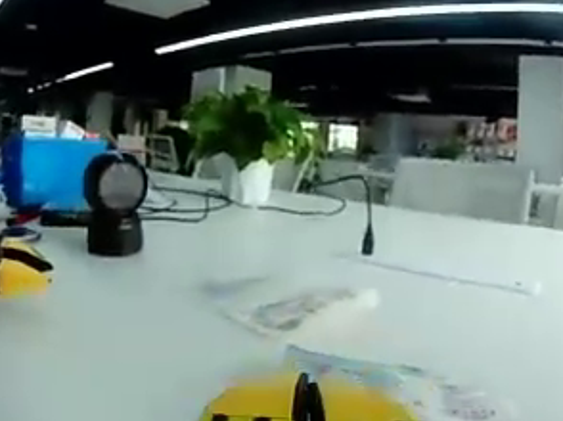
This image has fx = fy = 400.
Ranking the plant seen at (246, 127) and the blue box seen at (54, 169) by depth, the farther comes out as the plant.
The depth of point (27, 303) is 33.1 cm.
The stand seen at (113, 203) has a depth from the camera of 50.9 cm.
The camera sees the gooseneck microphone seen at (366, 245) at a depth of 59.8 cm.
The Euclidean distance from the blue box seen at (54, 169) to the plant seen at (246, 127) measures 47.8 cm.
In this image, the depth of the colourful sheet packet seen at (439, 412) is roughly 20.8 cm.
The scene depth at point (20, 418) is 17.9 cm.
